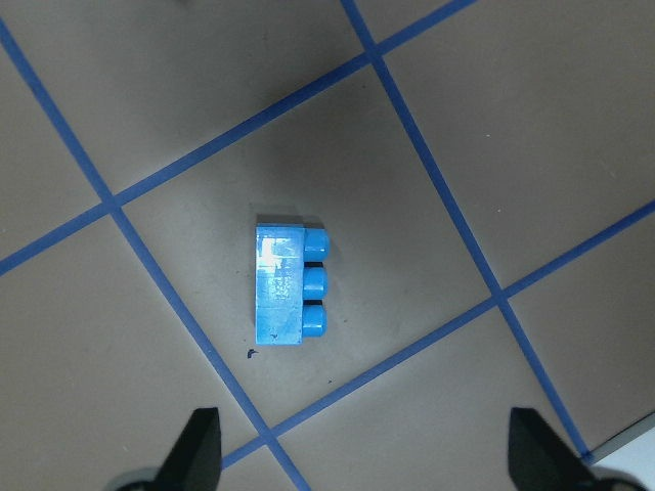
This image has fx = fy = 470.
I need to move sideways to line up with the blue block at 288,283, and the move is 4.7 centimetres to the left.
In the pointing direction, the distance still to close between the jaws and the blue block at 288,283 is 21.1 centimetres.
